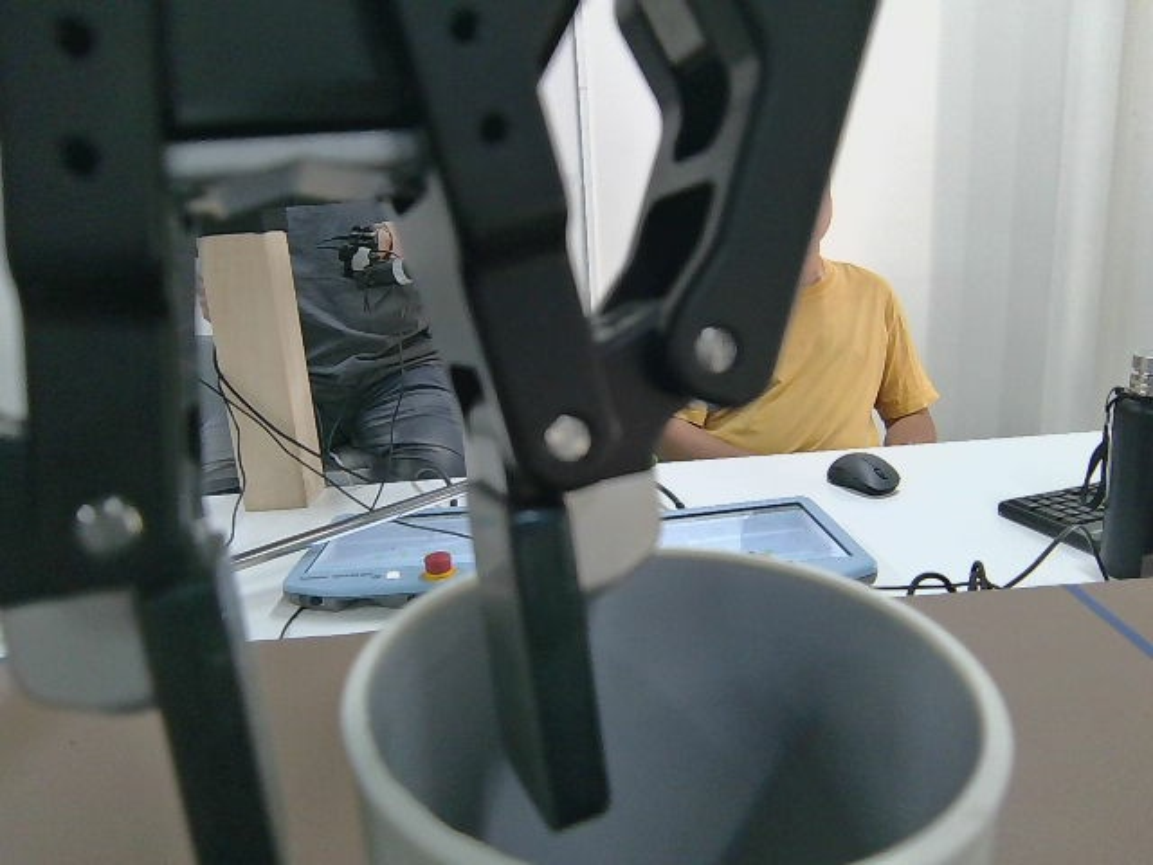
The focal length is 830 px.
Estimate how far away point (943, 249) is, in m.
2.48
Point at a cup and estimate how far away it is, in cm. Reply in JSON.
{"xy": [795, 719], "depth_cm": 14.3}
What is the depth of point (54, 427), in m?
0.08
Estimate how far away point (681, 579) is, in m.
0.15
